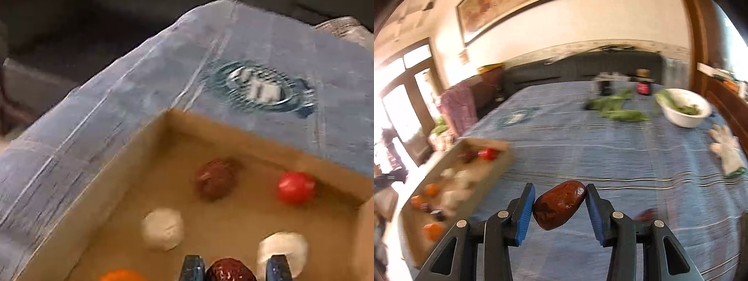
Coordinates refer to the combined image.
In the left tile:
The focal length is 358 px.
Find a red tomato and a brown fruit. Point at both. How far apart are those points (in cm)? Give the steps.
Red tomato: pixel (294, 187), depth ≈ 29.8 cm
Brown fruit: pixel (216, 179), depth ≈ 28.5 cm
Difference in the image plane ≈ 6.5 cm
Depth difference = 29.8 − 28.5 = 1.3 cm
Distance = √(difference in the image plane² + depth difference²) = √(6.5² + 1.3²) = 6.6 cm
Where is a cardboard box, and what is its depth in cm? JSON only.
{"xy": [368, 247], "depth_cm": 26.9}
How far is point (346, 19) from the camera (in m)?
1.132
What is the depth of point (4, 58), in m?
1.045
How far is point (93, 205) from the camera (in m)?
0.230
